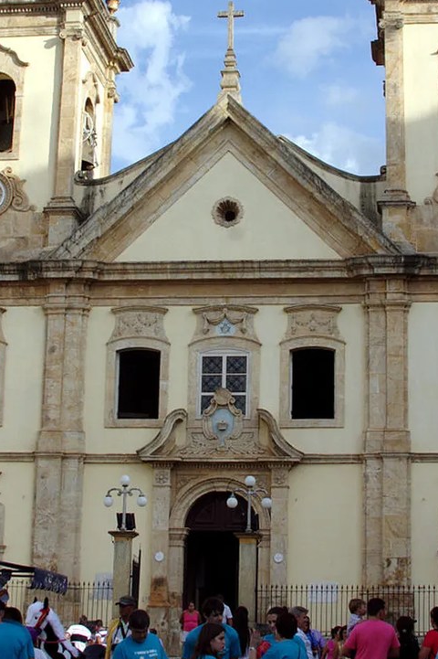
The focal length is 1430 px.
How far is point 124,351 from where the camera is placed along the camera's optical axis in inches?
1213

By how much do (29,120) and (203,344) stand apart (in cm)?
686

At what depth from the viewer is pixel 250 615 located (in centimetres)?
2764

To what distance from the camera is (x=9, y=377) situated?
3089cm

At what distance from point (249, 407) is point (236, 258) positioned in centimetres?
321

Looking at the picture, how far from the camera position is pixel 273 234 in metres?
30.7

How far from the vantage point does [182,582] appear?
96.8ft

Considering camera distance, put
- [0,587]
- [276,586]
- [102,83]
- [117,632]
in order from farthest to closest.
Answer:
[102,83] > [276,586] > [0,587] > [117,632]

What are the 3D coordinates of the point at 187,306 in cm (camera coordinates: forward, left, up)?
(3064, 67, 49)

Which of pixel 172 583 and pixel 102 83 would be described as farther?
pixel 102 83

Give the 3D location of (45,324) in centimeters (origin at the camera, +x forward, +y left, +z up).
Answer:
(3090, 375, 10)

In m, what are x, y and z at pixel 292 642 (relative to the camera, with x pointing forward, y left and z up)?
(12.31, -0.63, -2.65)

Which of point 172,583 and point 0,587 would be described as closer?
point 0,587

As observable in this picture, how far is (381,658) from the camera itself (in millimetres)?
15289

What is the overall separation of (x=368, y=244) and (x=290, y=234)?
175 centimetres

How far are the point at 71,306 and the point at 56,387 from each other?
5.80ft

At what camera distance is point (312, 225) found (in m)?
30.6

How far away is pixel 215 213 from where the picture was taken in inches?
1221

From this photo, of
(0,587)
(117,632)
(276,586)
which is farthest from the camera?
(276,586)

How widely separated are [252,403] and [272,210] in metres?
4.23

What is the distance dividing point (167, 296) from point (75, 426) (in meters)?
3.38

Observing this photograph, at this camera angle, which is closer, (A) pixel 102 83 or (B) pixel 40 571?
(B) pixel 40 571

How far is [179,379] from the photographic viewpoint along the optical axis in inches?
1193
